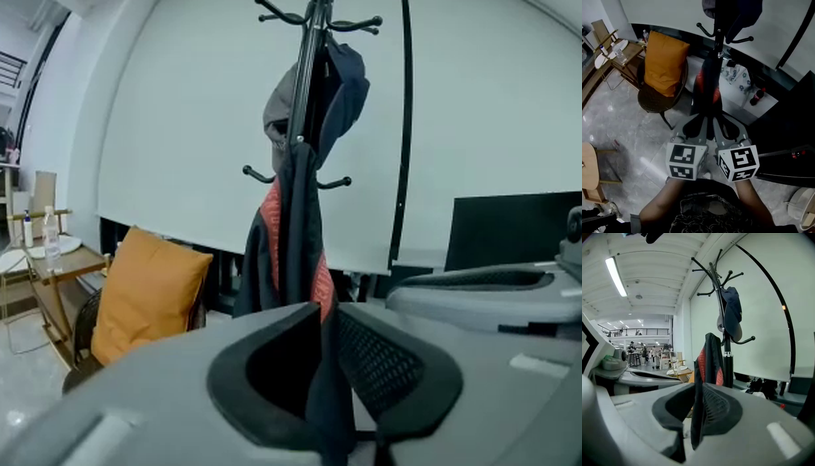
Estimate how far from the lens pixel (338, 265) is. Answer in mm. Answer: 728
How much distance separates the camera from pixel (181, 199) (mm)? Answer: 870
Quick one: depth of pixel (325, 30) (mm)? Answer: 273
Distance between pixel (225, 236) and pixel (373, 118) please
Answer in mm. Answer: 750
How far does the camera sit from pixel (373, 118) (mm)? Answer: 618
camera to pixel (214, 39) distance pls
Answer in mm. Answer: 739
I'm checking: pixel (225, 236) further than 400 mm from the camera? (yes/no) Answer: Yes.
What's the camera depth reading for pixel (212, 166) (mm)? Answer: 807
